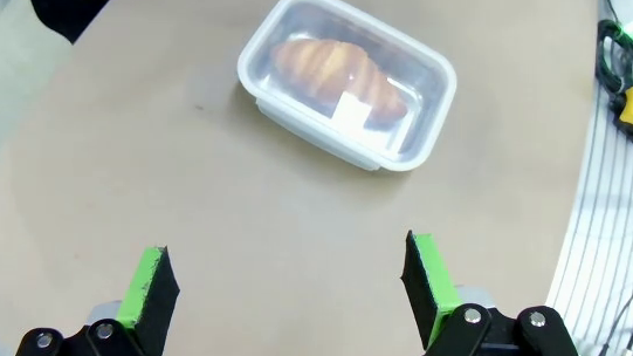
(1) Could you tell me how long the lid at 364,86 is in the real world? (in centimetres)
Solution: I'd say 19.5 centimetres.
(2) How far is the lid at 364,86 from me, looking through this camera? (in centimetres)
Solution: 40.5 centimetres, roughly.
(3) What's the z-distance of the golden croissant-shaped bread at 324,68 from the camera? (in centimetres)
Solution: Roughly 40.6 centimetres.
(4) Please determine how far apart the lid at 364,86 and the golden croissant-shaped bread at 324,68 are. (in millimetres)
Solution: Close to 42 millimetres.
